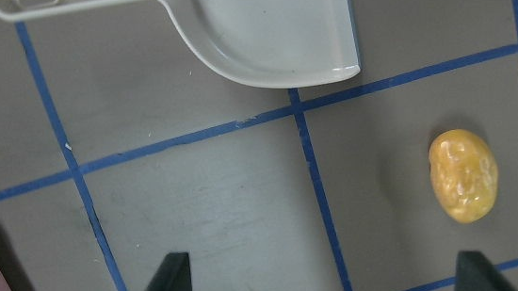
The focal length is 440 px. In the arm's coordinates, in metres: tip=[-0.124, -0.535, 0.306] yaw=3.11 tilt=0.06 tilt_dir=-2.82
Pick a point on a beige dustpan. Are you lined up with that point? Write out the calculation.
Beige dustpan: at (264, 8)
Spot straight below the gripper: (292, 140)
Offset right in the picture ≈ -0.026 m
Offset up in the picture ≈ 0.132 m
Picture right, in the arm's axes = (cos(yaw), sin(yaw)) = (cos(3.11), sin(3.11)) = (-1.000, 0.032)
Picture up, in the arm's axes = (-sin(yaw), cos(yaw)) = (-0.032, -1.000)
Move = offset right × picture right + offset up × picture up = -0.026 × (-1.000, 0.032) + 0.132 × (-0.032, -1.000) = (0.022, -0.133) m
New position = tip + move = (-0.124, -0.535) + (0.022, -0.133) = (-0.102, -0.668) m
Distance to move = √(0.022² + (-0.133)²) = 0.135 m
Lined up (within 0.02 m)? 0.135 ≥ 0.02, so no
